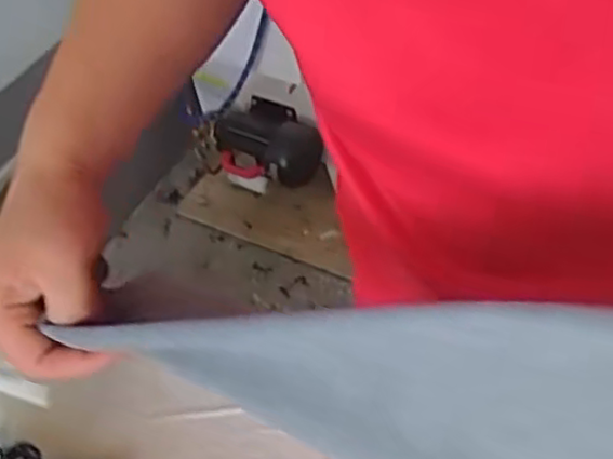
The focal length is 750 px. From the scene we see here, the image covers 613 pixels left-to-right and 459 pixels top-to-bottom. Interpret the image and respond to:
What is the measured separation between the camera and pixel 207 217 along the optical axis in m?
1.562

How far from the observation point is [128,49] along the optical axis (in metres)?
0.461

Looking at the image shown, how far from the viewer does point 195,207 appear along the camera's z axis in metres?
1.570

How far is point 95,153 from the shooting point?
0.434m

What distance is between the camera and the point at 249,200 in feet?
5.174

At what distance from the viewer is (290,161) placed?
140.8 centimetres

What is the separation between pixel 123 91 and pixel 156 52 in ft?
0.117

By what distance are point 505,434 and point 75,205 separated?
26.2 cm

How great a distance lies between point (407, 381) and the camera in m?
0.279

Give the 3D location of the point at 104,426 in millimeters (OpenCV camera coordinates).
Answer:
(-137, 136, 527)

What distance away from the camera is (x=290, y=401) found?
0.324 m

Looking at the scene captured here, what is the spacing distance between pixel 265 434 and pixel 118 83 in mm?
257

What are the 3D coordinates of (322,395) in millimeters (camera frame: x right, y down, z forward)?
(7, 70, 312)

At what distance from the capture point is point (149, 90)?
1.537 ft

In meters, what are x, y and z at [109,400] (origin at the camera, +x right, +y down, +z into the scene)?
(-0.135, 0.119, 0.533)

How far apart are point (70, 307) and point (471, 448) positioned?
221 millimetres

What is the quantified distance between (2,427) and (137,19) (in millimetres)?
266
